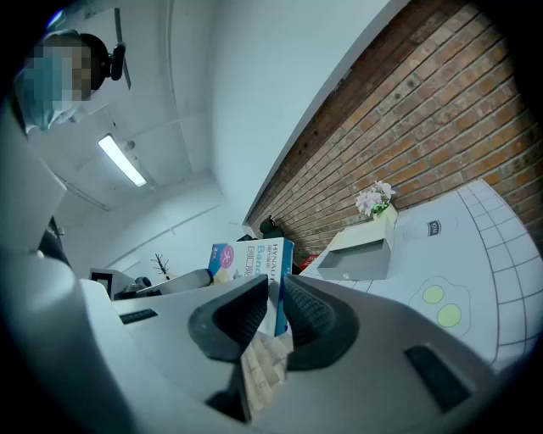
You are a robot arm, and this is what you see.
<question>What is the distance between the camera and point (320, 119)?
a: 61.8 cm
b: 123.9 cm
c: 30.8 cm</question>
<answer>a</answer>
<question>Point (326, 208) and point (232, 122): which one is nearer to the camera?
a: point (232, 122)
b: point (326, 208)</question>
<answer>b</answer>
<question>What is the distance between point (320, 119) and point (326, 208), measured point to point?
a: 34.7 cm
b: 60.4 cm</question>
<answer>b</answer>
<question>What is the distance between the camera and point (193, 125)?
a: 109.3 cm
b: 173.5 cm
c: 437.8 cm
d: 275.6 cm</question>
<answer>b</answer>
<question>Order point (320, 173) and point (162, 241) by distance to the camera: which is closest?
a: point (320, 173)
b: point (162, 241)</question>
<answer>a</answer>
<question>Depth reading at point (330, 308)?
a: 3.6 cm
b: 5.8 cm</question>
<answer>b</answer>
<question>What is the direct line distance between point (193, 125) and point (330, 308)?
a: 142.1 cm
b: 271.9 cm
c: 520.5 cm
d: 74.2 cm</question>
<answer>b</answer>
